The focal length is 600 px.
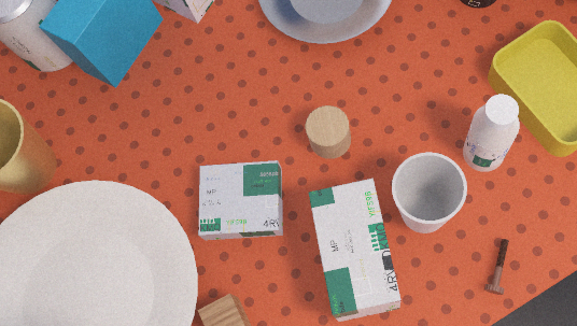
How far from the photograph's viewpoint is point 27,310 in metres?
0.65

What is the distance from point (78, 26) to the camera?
2.118 ft

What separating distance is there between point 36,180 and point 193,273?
0.20 metres

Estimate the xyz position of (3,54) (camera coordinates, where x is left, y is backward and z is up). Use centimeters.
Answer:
(33.9, -77.1, 12.9)

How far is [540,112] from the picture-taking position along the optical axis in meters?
0.64

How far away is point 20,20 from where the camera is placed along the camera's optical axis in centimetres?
65.9

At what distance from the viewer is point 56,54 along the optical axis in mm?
722

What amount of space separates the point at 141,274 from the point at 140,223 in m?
0.05

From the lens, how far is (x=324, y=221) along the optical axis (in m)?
0.56

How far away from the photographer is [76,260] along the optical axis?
0.66m

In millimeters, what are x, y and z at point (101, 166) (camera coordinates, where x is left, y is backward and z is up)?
(207, -701, -5)

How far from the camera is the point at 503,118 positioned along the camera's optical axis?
529mm

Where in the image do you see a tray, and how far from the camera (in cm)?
(557,87), 64.3 cm

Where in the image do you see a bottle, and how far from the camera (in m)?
[491,133], 0.547 m
